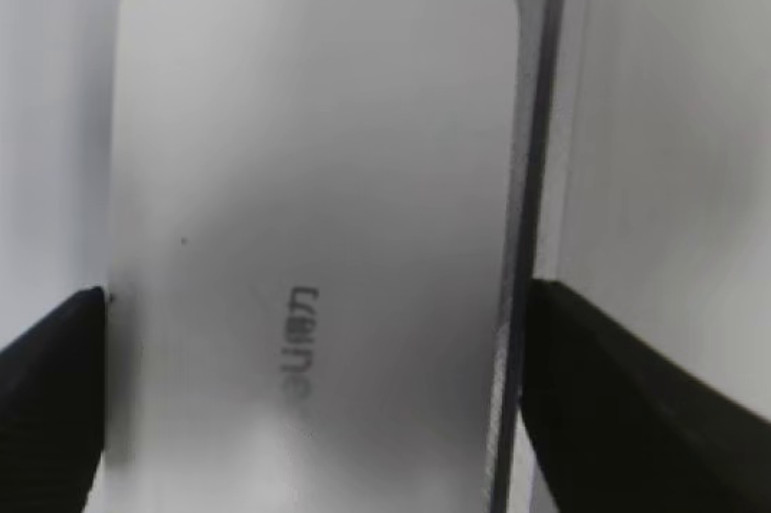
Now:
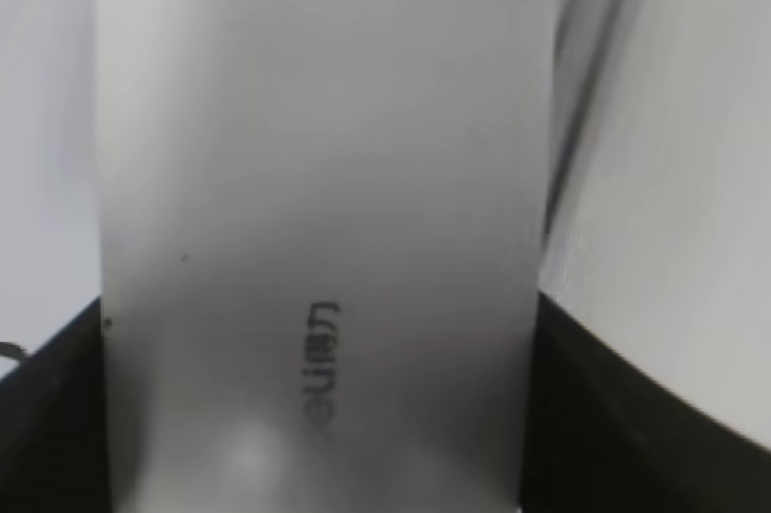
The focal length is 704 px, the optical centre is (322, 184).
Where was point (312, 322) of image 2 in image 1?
moved
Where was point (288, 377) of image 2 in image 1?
moved
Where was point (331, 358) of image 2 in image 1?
moved
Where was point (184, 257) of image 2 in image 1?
moved
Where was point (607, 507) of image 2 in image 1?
on the gripper
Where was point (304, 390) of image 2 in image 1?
moved
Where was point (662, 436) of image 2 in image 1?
on the gripper
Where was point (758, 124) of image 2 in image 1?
out of view
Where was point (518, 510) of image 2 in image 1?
on the gripper
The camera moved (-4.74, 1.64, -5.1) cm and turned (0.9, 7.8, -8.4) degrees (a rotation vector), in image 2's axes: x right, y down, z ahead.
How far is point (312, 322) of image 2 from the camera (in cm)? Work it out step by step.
Match in image 1: it moved, so can't triangulate
Estimated depth ≈ 9.9 cm
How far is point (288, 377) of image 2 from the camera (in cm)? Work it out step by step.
Match in image 1: it moved, so can't triangulate
Estimated depth ≈ 10.0 cm
